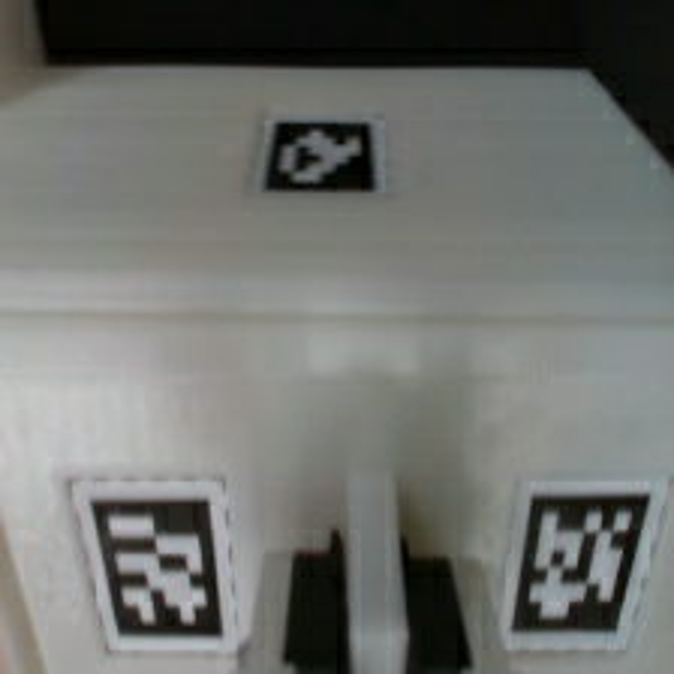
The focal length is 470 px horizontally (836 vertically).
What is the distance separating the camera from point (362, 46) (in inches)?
4.53

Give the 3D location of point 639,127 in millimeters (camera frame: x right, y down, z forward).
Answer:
(73, -28, 117)

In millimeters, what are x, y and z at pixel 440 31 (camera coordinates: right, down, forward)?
(23, -40, 113)

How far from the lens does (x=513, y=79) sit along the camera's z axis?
115 millimetres

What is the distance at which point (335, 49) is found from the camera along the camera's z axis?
0.380 feet

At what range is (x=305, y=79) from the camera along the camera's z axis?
114 millimetres

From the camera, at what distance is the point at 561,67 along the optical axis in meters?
0.114

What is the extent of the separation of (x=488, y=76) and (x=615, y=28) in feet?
0.095

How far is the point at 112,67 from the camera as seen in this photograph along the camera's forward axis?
0.116m

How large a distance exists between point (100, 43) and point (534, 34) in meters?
0.105

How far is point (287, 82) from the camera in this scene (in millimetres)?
113

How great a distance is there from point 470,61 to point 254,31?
0.172 feet

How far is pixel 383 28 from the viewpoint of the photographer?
0.113 metres

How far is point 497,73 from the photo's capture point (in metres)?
0.116

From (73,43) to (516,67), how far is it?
0.108 metres

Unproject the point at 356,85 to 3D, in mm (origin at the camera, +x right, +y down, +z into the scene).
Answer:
(4, -33, 112)
